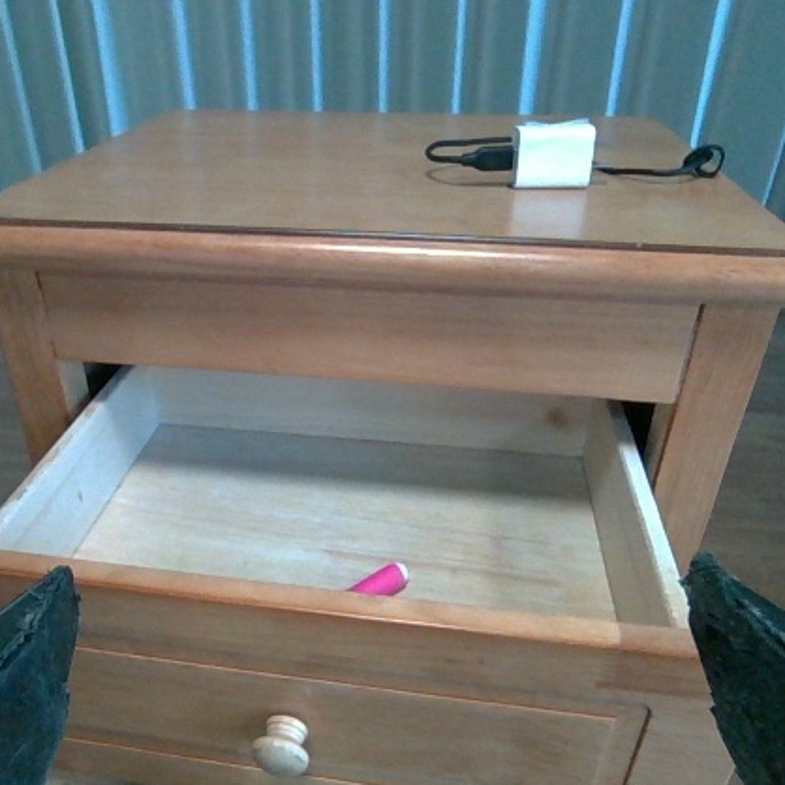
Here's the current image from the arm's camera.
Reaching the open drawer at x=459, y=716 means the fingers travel 54 mm to the right, 192 mm down and 130 mm forward.
